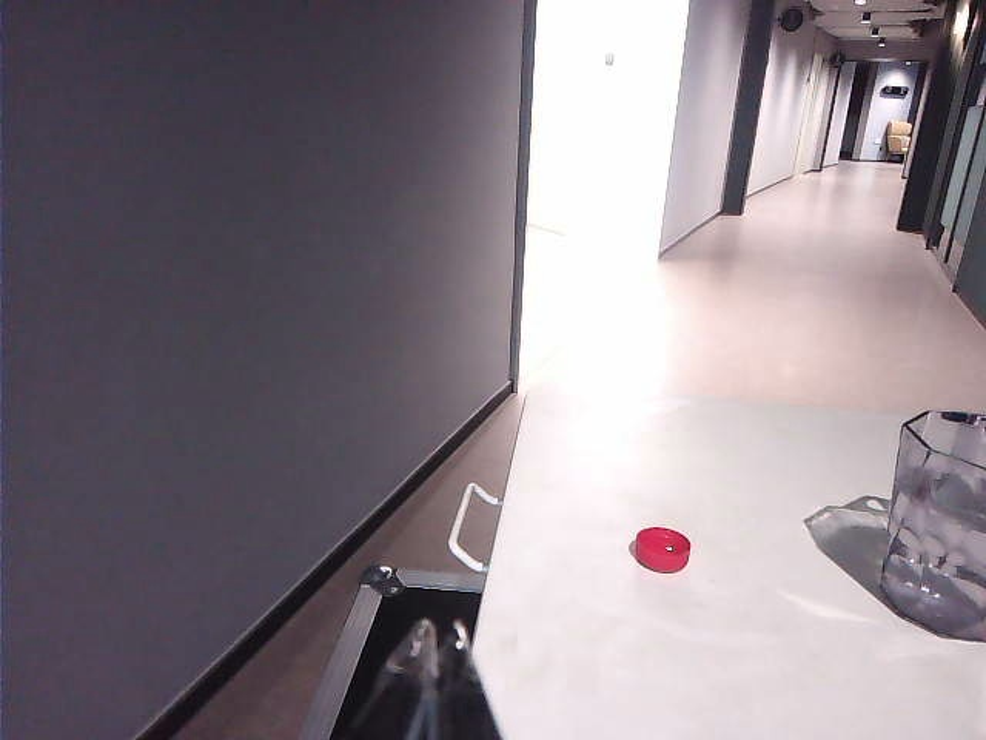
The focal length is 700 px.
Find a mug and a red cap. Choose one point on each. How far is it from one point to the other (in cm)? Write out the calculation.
Mug: at (940, 526), depth ≈ 37.0 cm
Red cap: at (663, 549), depth ≈ 42.8 cm
Difference across the image ≈ 13.5 cm
Depth difference = 42.8 - 37.0 = 5.8 cm
Straight-line distance = √(difference across the image² + depth difference²) = √(13.5² + 5.8²) = 14.7 cm
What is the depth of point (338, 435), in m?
1.51
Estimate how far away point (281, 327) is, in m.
1.25
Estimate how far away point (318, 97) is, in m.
1.22
